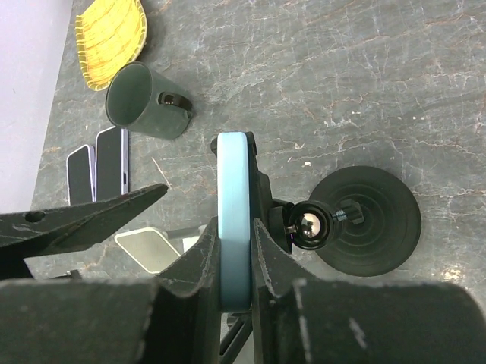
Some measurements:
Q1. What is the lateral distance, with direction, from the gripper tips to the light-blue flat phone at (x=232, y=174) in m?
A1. Left 0.002 m

